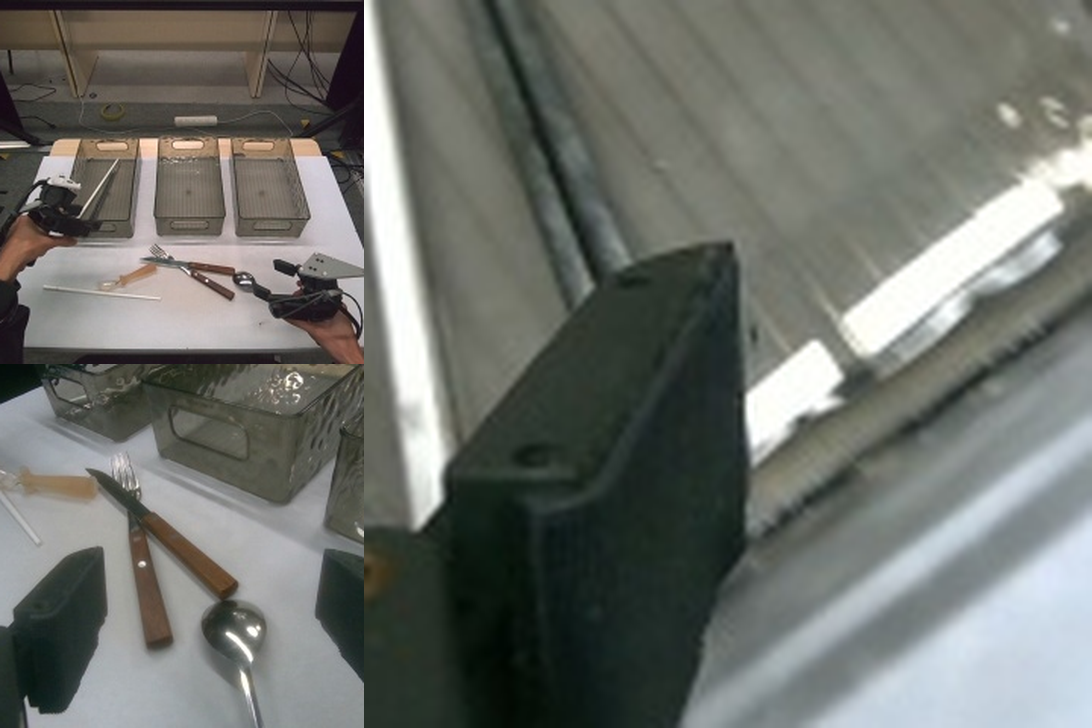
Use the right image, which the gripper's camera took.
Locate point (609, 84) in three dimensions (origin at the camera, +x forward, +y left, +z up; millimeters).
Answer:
(240, 21, 52)

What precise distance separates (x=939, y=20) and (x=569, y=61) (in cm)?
7.0

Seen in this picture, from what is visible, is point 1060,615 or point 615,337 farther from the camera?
point 1060,615

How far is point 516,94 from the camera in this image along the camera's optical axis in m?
0.24

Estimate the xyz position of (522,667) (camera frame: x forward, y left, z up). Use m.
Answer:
(0.075, 0.011, -0.017)

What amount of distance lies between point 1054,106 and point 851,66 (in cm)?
3.9

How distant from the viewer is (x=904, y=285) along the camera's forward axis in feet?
0.73

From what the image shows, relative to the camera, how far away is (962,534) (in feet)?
0.68

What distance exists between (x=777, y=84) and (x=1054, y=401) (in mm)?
79

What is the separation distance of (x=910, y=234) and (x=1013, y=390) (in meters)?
0.03

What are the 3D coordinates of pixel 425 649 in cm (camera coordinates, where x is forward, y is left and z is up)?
(6.7, 1.4, -1.4)

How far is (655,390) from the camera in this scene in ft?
0.27

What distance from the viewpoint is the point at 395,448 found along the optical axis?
0.742 feet

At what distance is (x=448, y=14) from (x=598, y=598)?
0.20m

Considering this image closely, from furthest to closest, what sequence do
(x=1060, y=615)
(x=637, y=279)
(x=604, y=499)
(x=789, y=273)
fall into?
(x=789, y=273)
(x=1060, y=615)
(x=637, y=279)
(x=604, y=499)

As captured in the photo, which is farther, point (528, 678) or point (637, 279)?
point (637, 279)

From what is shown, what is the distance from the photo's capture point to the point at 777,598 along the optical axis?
0.21m

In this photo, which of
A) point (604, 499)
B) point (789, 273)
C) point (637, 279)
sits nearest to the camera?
point (604, 499)

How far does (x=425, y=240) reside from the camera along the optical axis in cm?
23.6

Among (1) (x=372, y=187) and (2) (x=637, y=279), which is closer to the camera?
(2) (x=637, y=279)

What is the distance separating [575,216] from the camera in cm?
23.3

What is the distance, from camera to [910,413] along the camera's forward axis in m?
0.18

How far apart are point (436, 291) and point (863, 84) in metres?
0.08
